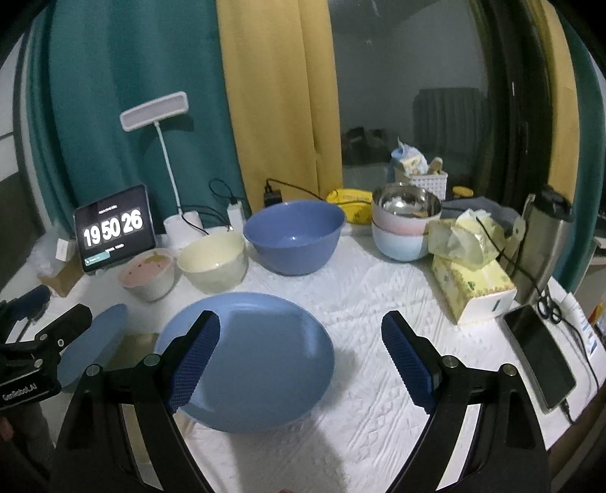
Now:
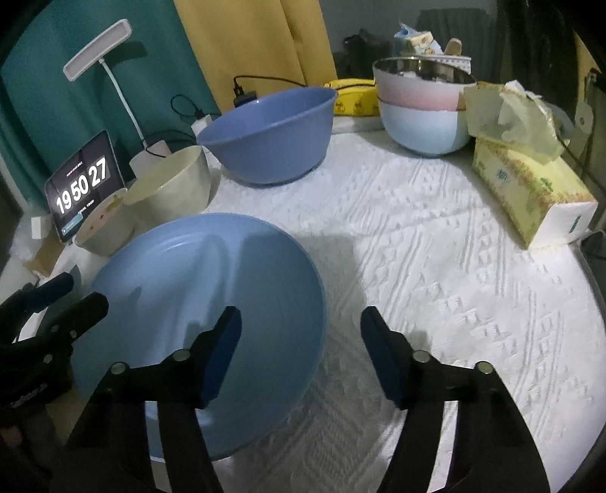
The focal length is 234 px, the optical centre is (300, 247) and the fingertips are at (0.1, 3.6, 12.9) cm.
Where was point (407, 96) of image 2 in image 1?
[391, 225]
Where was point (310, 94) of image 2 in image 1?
[325, 210]
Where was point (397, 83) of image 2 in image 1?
[386, 215]
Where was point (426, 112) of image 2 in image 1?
[402, 237]
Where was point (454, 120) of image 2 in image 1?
[420, 241]
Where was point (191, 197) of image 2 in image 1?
[235, 275]
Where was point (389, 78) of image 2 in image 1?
[381, 211]
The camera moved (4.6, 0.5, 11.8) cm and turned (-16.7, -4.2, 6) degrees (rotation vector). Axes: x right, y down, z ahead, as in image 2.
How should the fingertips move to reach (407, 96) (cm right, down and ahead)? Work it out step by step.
Match in image 1: (391, 225)
Lens distortion: too large to triangulate
Depth by eye ~ 16.5 cm
Right of the camera ~ 9.9 cm
Down from the camera ~ -14.0 cm
From the fingertips = (right, down, depth) - fingertips = (9.9, -14.0, 16.5) - (0.1, 3.6, 12.9) = (9.8, -17.6, 3.6) cm
Would the fingertips close on that exact spot? no
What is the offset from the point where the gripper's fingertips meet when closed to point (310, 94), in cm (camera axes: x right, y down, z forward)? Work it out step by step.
Match in image 1: (325, 210)
Lens distortion: too large to triangulate
Depth by eye ~ 24.9 cm
Right of the camera ~ 1.2 cm
Down from the camera ~ -19.3 cm
From the fingertips = (right, down, depth) - fingertips = (1.2, -19.3, 24.9) - (0.1, 3.6, 12.9) = (1.1, -22.9, 12.0) cm
Would the fingertips close on that exact spot? no
